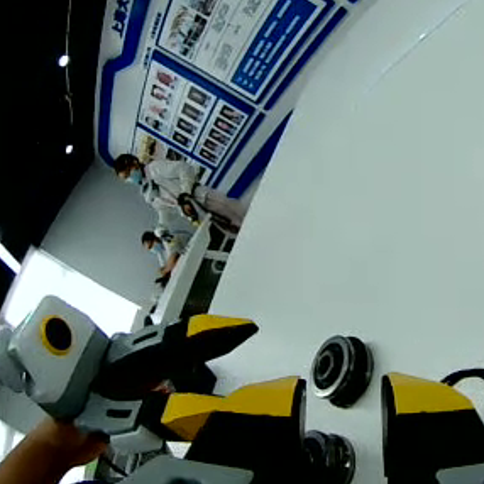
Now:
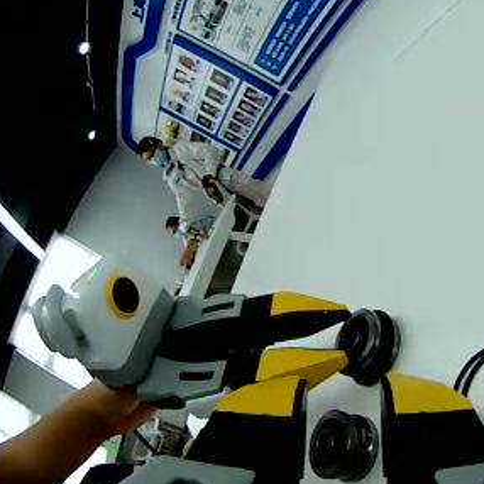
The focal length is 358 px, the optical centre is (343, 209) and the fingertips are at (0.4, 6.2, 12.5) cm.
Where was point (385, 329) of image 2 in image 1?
[358, 354]
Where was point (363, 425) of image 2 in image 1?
[340, 444]
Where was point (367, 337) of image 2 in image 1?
[342, 362]
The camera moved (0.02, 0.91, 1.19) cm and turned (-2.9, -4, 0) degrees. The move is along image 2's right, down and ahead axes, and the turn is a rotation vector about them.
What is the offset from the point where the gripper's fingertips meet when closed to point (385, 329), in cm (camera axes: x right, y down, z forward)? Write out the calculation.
Match in image 1: (358, 354)
Lens distortion: small
With the camera's turn undone = (358, 354) rotated by (2.9, 4, 0) degrees = (383, 334)
Parallax in y = 334 - 329 = 5 px, too small to triangulate
Depth ≈ 18.7 cm
Right of the camera ≈ 2.2 cm
Down from the camera ≈ 6.5 cm
From the fingertips = (right, down, depth) - fingertips = (2.2, 6.5, 18.7) - (0.4, 6.2, 12.5) = (1.8, 0.3, 6.2) cm
Between the fingers? no
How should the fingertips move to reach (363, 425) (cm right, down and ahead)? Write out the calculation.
Match in image 1: (340, 444)
Lens distortion: too large to triangulate
Depth ≈ 16.2 cm
Right of the camera ≈ 1.0 cm
Down from the camera ≈ 11.2 cm
From the fingertips = (right, down, depth) - fingertips = (1.0, 11.2, 16.2) - (0.4, 6.2, 12.5) = (0.6, 5.0, 3.7) cm
Between the fingers? no
